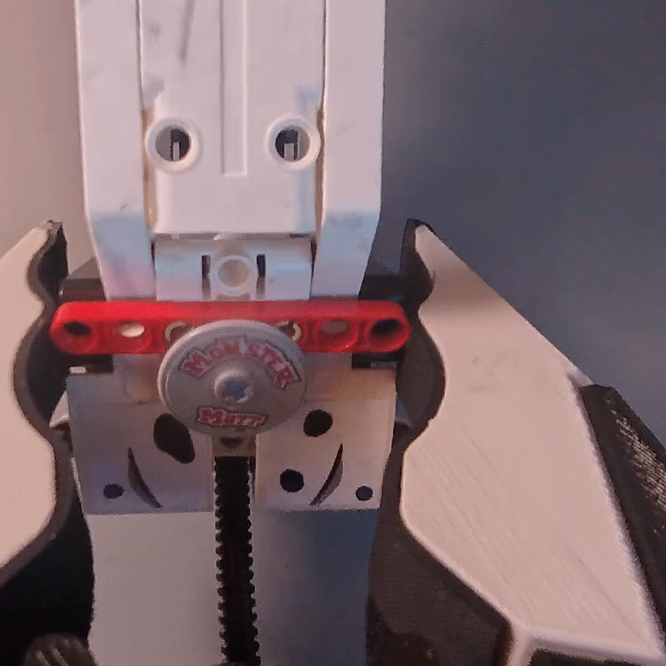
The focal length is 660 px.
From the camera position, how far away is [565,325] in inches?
7.45

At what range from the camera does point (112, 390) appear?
108 millimetres

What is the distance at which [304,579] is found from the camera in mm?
168

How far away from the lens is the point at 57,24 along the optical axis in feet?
0.60

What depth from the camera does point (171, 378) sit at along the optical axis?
0.10 metres

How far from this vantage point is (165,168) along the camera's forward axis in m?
0.09

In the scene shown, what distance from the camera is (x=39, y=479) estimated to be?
74mm

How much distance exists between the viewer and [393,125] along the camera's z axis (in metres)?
0.19
